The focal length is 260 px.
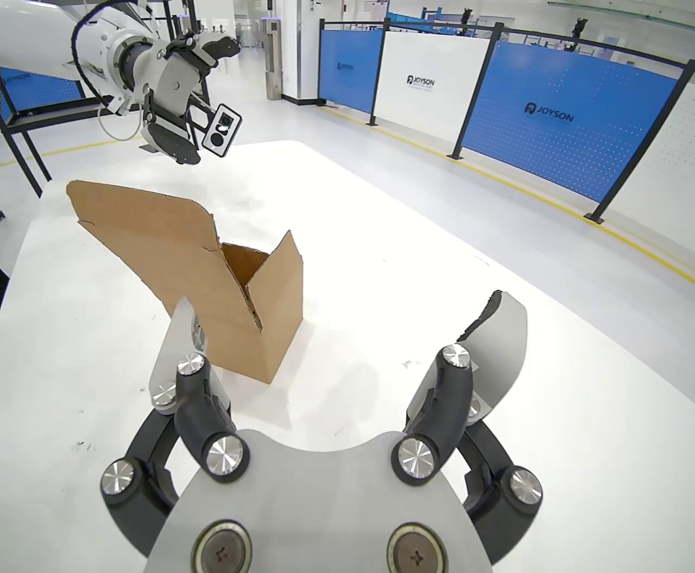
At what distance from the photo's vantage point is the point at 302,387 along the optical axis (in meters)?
0.227

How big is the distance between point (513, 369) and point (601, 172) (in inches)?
113.35

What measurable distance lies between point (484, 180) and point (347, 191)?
2.519 meters

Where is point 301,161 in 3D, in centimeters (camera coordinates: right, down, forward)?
(-7.0, -28.4, 61.9)

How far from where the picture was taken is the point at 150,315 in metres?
0.275

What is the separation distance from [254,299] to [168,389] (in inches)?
3.28

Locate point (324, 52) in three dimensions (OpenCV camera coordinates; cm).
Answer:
(-5.6, -334.9, 367.8)

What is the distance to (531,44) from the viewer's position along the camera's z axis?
196.2 cm

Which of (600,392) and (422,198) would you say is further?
(422,198)

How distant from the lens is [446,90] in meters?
2.611

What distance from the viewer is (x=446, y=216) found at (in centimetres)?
188.2

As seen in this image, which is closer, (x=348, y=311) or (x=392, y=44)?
(x=348, y=311)

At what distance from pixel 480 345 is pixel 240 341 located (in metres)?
0.163

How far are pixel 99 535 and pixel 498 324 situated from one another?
0.827 feet

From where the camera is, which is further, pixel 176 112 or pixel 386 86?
pixel 386 86

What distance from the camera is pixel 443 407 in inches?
2.57

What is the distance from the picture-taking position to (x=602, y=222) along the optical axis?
1.953 metres

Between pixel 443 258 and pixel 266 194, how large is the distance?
331mm

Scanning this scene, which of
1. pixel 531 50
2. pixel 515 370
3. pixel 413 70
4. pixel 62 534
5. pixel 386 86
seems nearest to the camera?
pixel 515 370

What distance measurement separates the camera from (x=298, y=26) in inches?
133.70

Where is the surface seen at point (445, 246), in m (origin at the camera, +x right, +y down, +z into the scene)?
(0.177, -0.053, 0.395)

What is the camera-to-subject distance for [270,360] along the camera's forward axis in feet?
0.700

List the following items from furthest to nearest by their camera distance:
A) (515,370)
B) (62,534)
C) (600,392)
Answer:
(600,392) > (62,534) > (515,370)
